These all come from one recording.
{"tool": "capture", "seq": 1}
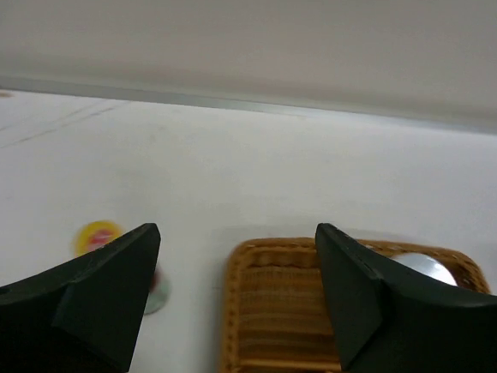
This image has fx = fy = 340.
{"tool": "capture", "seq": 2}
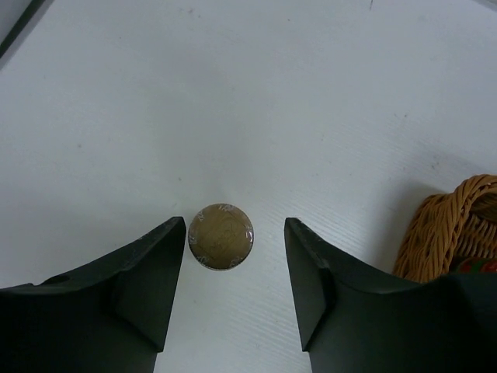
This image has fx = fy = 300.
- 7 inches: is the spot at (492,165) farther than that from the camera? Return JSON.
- {"answer": true}
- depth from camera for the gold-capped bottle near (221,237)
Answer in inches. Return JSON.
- {"answer_in": 4.9}
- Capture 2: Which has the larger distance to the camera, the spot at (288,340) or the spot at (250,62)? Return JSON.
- {"answer": "spot at (250,62)"}
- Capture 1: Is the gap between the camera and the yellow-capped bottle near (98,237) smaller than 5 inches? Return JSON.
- {"answer": false}
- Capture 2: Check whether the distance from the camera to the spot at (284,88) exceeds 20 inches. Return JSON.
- {"answer": false}
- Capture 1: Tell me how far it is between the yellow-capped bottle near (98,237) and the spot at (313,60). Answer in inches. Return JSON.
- {"answer_in": 15.0}
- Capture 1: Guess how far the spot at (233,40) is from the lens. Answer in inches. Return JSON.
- {"answer_in": 17.7}
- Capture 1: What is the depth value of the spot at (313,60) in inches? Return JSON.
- {"answer_in": 18.6}
